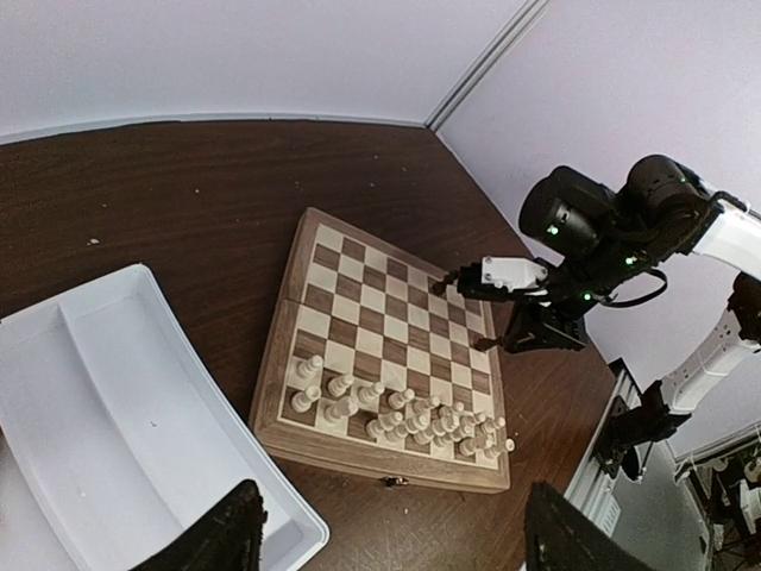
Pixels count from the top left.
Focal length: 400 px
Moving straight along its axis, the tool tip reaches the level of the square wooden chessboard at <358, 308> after 31.6 centimeters.
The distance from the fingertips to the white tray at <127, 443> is 26.0 centimeters.
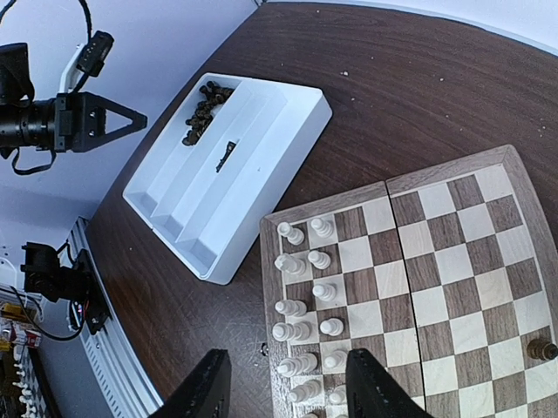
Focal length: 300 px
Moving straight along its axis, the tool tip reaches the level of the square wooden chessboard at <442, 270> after 12.2 centimeters.
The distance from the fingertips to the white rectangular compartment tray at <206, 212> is 31.9 centimeters.
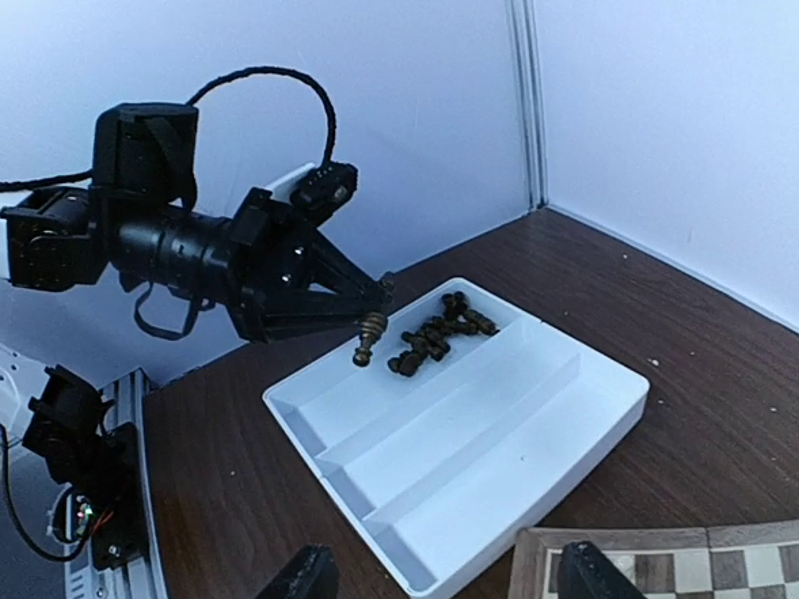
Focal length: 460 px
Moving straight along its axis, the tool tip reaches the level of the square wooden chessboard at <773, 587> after 7.1 centimeters.
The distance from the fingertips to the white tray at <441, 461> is 27.8 centimeters.
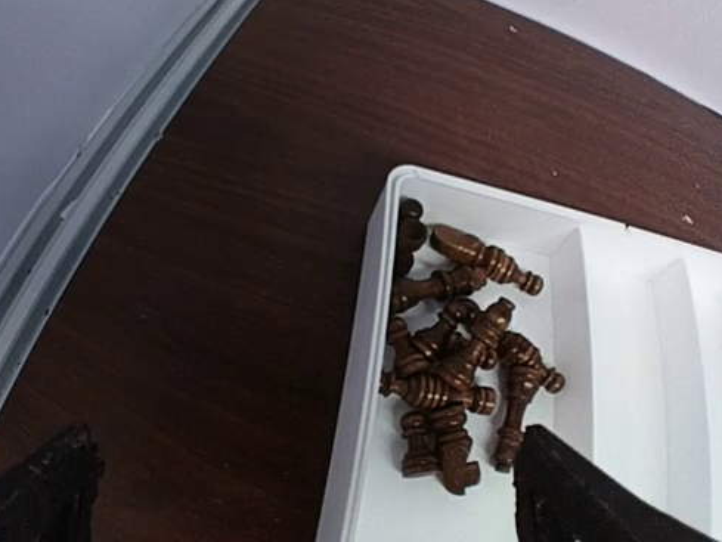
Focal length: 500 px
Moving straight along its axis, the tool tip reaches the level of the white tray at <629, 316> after 12.9 centimeters.
